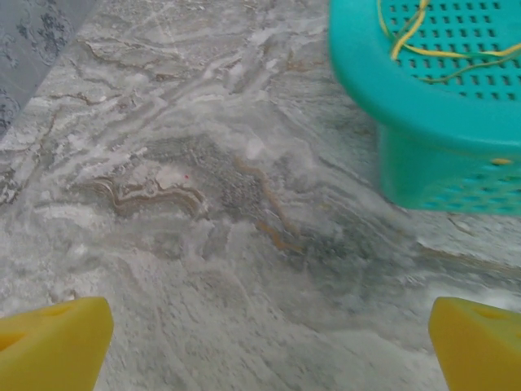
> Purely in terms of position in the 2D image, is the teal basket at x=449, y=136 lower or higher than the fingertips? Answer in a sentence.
The teal basket at x=449, y=136 is higher in the 2D image.
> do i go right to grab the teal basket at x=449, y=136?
yes
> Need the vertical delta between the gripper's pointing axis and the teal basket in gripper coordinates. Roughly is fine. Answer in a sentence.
In the wrist camera image, the vertical offset of the teal basket from the gripper's pointing line is 6cm up.
